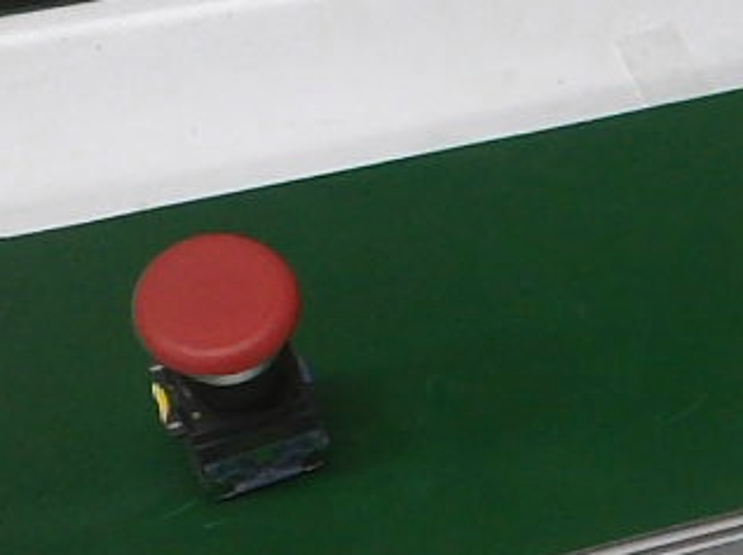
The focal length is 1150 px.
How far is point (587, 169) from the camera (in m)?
0.377
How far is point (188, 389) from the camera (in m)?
0.279
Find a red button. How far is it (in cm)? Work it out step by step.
Position in the image: (219, 298)
Edge pixels: (134, 305), (298, 305)
Size in the image = 298 − 134 = 164 px
True size ≈ 3.6 cm
Distance from the camera = focal length × true size / size in the image = 1150 × 3.6 / 164 = 25.2 cm
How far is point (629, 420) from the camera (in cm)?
33.4
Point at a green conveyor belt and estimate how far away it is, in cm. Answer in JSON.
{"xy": [615, 329], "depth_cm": 34.9}
